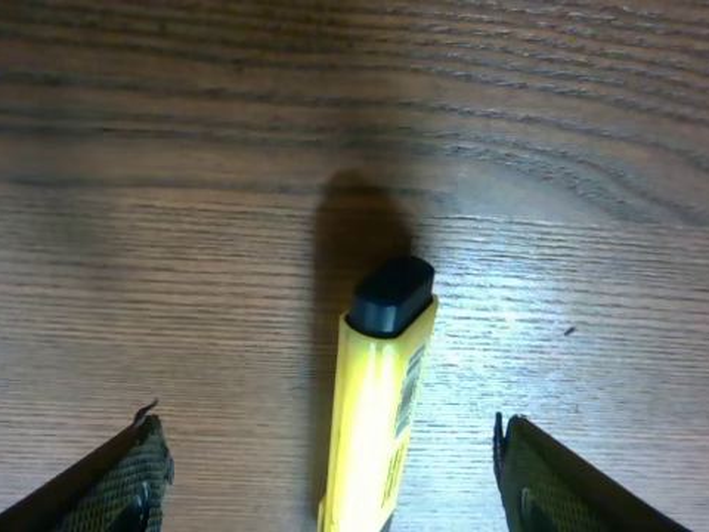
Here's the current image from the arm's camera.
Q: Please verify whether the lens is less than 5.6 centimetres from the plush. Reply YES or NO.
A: plush not visible
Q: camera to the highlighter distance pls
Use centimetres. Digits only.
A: 10.4
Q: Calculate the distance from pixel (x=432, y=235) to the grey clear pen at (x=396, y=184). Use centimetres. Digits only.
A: not in frame
